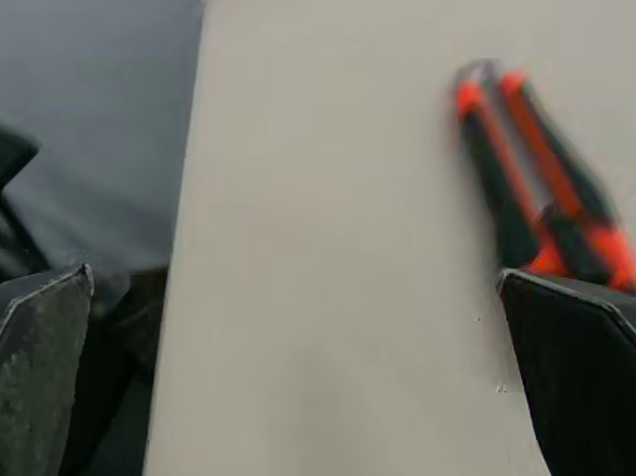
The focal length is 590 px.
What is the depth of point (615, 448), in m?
0.07
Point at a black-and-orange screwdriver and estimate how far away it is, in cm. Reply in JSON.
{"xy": [554, 217], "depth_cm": 19.4}
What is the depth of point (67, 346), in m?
0.09
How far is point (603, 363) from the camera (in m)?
0.07
